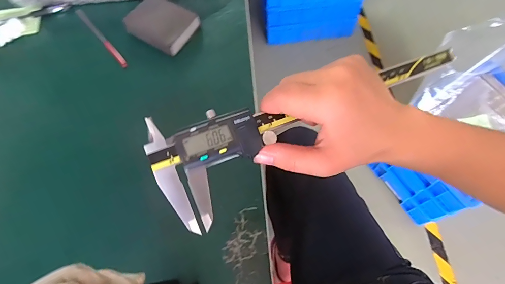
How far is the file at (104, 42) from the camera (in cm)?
48.6
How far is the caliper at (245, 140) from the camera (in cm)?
24.3
